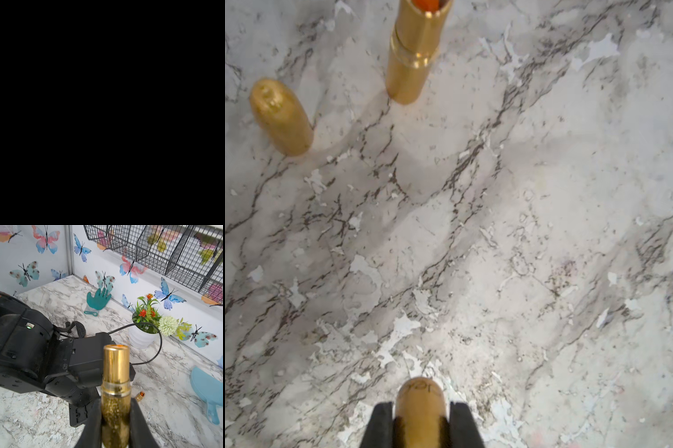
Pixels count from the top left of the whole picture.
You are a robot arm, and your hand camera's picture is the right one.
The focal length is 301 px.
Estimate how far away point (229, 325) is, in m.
0.136
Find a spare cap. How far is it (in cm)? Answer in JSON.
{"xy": [282, 117], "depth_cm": 11.0}
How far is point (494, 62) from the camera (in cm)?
15.8
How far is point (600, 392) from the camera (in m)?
0.170
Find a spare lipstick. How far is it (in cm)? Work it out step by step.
Pixel: (417, 42)
Opposite edges: (392, 31), (439, 41)
Span in pixels = √((439 - 392)² + (41 - 31)²) = 48 px
True span ≈ 1.7 cm
Depth = focal length · true span / span in pixels = 301 · 1.7 / 48 = 10.7 cm
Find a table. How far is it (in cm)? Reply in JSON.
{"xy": [585, 250], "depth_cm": 16.8}
